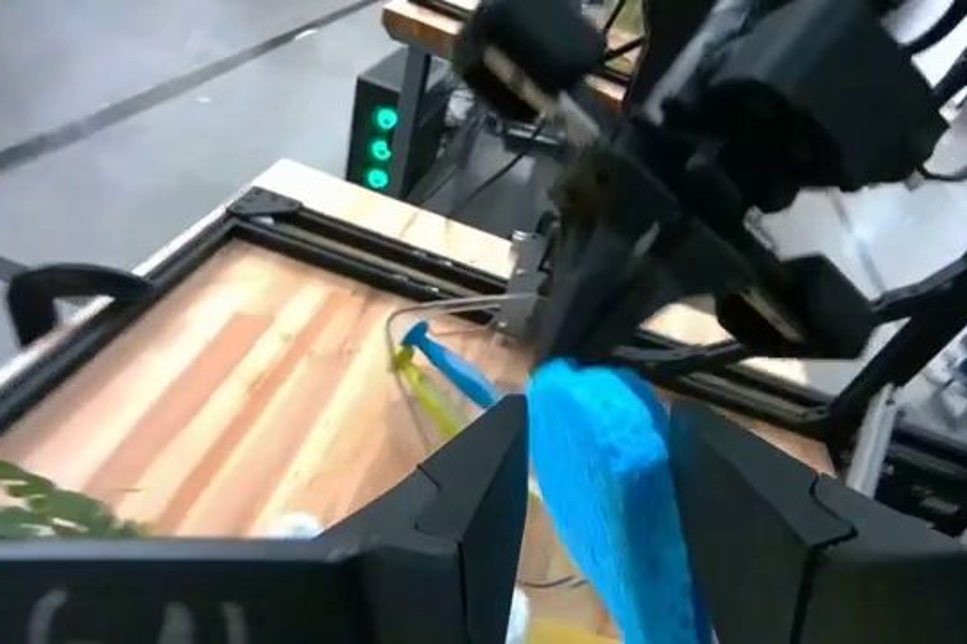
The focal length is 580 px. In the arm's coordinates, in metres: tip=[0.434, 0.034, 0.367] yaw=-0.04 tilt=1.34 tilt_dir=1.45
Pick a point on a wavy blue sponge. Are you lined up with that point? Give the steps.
Wavy blue sponge: pixel (599, 417)
Going straight down, the gripper lands at: (605, 438)
Error right in the image ≈ 0.000 m
Error up in the image ≈ 0.006 m
Image right, in the arm's axes = (cos(yaw), sin(yaw)) = (cos(-0.04), sin(-0.04)) = (0.999, -0.040)
Image up, in the arm's axes = (-sin(yaw), cos(yaw)) = (0.040, 0.999)
Move = error right * image right + error up * image up = 0.000 * (0.999, -0.040) + 0.006 * (0.040, 0.999) = (0.000, 0.006) m
New position = tip + move = (0.434, 0.034) + (0.000, 0.006) = (0.434, 0.040) m
Distance to move = sqrt(0.000^2 + 0.006^2) = 0.006 m
Lined up (within 0.02 m)? 0.006 < 0.02, so yes
